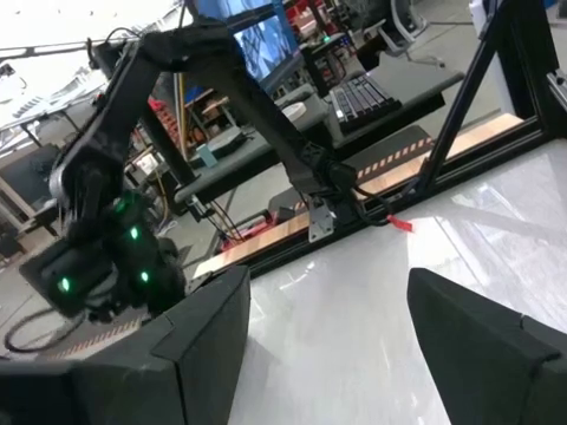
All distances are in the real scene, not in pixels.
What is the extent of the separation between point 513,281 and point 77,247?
1.536 ft

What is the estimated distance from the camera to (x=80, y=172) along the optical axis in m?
0.390

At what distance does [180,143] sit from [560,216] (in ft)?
2.913

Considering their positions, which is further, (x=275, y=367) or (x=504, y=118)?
(x=504, y=118)

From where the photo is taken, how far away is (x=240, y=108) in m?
0.558

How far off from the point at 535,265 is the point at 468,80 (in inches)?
11.54

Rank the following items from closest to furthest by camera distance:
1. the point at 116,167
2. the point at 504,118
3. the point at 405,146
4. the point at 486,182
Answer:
the point at 116,167 → the point at 486,182 → the point at 504,118 → the point at 405,146

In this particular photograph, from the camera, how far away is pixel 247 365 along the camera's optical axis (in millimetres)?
537

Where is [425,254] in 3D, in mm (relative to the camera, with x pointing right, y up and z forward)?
(200, -59, 528)

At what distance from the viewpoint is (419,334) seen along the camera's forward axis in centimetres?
9.7

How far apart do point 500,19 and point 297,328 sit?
51.6 cm

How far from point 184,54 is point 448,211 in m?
0.434

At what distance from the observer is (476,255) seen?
0.475 metres

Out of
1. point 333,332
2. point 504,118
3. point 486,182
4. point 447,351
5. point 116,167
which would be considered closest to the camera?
point 447,351

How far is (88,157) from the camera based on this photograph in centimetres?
39.6

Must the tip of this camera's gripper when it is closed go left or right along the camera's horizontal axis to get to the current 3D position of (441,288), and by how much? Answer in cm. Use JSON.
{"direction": "right", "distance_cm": 2.3}

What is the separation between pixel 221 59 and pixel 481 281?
1.392 ft

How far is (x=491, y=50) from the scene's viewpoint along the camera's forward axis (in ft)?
1.764

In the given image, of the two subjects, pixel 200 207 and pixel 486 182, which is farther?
pixel 200 207

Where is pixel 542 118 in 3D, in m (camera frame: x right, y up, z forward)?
(0.401, 0.145, 0.574)

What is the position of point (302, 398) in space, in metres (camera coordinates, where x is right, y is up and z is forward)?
(0.023, -0.215, 0.439)

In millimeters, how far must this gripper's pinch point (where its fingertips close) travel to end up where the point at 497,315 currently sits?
46

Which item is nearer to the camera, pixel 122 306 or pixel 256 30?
pixel 122 306

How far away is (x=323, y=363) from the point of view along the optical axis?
46.6cm

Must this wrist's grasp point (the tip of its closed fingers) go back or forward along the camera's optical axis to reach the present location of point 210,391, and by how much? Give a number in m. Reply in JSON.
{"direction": "back", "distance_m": 0.036}

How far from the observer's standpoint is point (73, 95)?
4112 mm

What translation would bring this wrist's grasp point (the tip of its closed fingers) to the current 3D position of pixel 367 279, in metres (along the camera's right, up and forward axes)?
(0.109, -0.077, 0.443)
